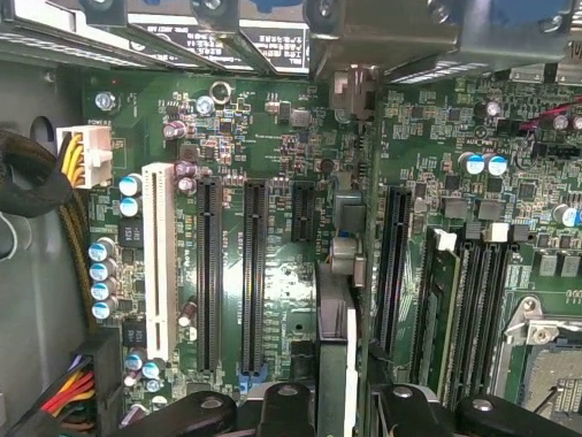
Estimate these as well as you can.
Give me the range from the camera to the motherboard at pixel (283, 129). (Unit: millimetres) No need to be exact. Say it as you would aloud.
one hundred ninety-one millimetres
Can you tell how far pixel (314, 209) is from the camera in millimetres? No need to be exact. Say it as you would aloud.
one hundred ninety-eight millimetres
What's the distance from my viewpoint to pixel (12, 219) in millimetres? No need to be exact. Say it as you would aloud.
one hundred fifty-eight millimetres
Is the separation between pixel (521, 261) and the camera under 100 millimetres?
no
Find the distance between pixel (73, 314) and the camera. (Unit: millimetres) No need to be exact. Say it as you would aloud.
two hundred eight millimetres
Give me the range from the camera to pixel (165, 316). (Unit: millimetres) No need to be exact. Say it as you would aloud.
one hundred ninety-nine millimetres
